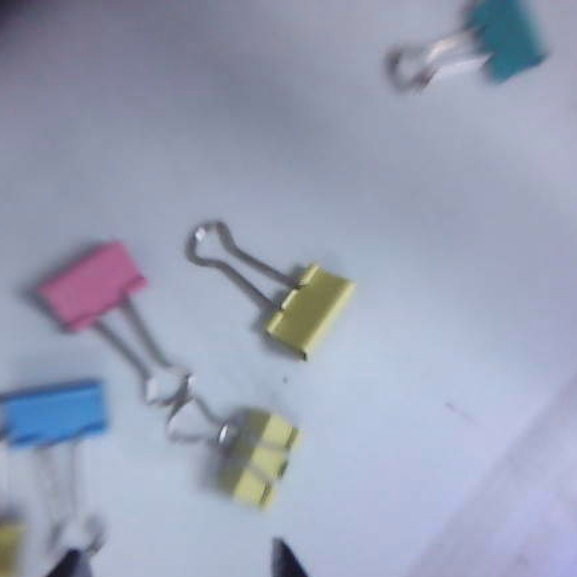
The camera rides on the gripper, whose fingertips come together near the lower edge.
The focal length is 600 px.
Is the stray teal binder clip at (500, 40) left or right of the gripper, and by how much? Give it in cm. Answer: 9 cm right to line up with the stray teal binder clip at (500, 40).
How far does the TCP still need to travel forward to reach the level of the stray teal binder clip at (500, 40)? Give it in cm. Answer: Roughly 15 cm ahead of the tips.
vertical offset of the stray teal binder clip at (500, 40) from the tool axis in the gripper's frame? Give it in cm. Answer: The stray teal binder clip at (500, 40) is 6 cm up.
